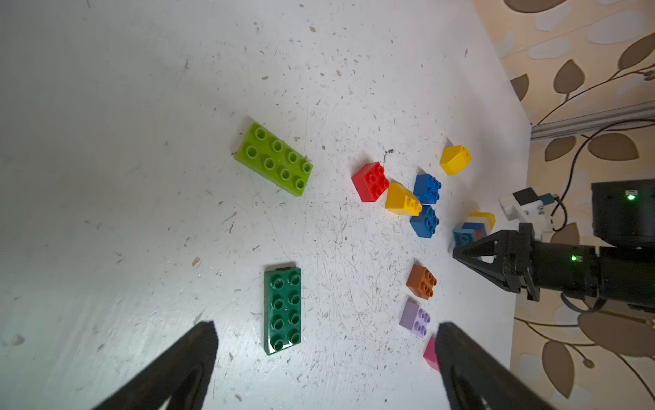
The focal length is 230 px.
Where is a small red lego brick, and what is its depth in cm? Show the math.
Location: (369, 180)
Endpoints: (364, 166), (378, 197)
Size in the image = √((378 - 364)² + (197 - 166)²) = 34 px
Actual size ≈ 3.6 cm
Distance = focal length · actual size / size in the image = 230 · 3.6 / 34 = 24.4 cm
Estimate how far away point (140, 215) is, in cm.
14.8
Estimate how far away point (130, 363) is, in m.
0.145
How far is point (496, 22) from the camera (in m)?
0.490
